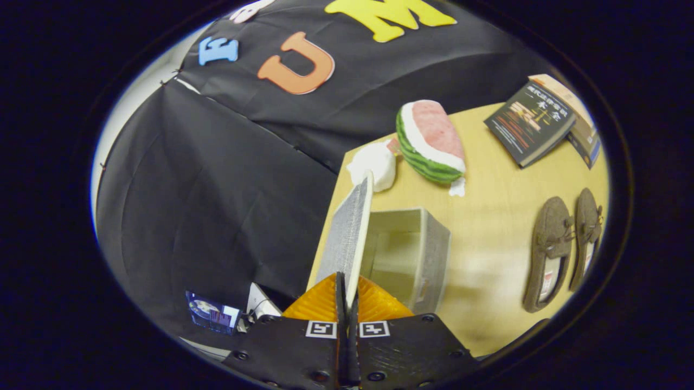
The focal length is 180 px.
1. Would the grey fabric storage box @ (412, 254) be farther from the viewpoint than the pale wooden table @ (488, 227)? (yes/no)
Yes.
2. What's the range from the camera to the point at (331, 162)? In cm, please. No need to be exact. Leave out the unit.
104
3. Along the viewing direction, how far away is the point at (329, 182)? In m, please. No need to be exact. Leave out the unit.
1.11
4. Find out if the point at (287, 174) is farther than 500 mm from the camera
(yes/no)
Yes.
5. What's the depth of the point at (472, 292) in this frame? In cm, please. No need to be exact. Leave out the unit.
22
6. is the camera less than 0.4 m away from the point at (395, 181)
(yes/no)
No.
